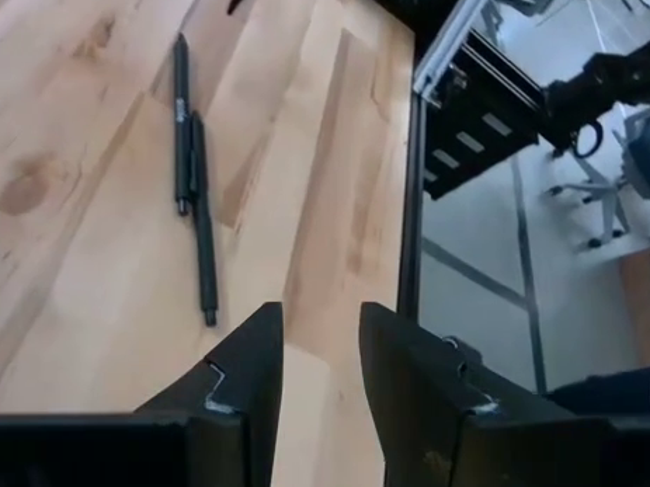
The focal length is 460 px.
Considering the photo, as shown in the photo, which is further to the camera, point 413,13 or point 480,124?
point 480,124

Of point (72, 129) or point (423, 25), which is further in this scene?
point (423, 25)

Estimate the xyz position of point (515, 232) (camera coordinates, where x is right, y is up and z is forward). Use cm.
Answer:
(91.2, 5.3, 226.4)

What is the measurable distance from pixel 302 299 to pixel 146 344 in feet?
0.340

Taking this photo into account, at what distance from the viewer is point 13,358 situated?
187 mm

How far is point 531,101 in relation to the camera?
2.044 ft

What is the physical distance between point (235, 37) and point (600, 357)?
2.424 m

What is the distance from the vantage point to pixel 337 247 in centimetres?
33.1

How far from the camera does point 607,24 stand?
4055mm

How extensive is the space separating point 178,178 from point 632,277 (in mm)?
3025

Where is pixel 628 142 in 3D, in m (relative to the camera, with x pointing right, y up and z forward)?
(1.555, 0.520, 2.460)

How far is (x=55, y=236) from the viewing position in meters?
0.217

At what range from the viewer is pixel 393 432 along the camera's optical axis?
0.083 m

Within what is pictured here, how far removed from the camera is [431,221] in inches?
74.25

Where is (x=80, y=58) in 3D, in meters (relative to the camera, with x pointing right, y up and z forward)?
(-0.150, 0.114, 0.267)

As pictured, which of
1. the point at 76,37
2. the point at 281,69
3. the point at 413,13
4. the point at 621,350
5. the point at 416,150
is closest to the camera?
the point at 76,37

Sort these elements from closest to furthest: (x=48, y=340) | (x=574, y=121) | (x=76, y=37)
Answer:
(x=48, y=340) → (x=76, y=37) → (x=574, y=121)

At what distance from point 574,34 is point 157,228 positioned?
405.6cm

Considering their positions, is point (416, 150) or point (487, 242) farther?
point (487, 242)

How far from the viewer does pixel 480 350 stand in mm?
1732

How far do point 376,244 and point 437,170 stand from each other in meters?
0.382

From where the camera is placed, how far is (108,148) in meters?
0.254
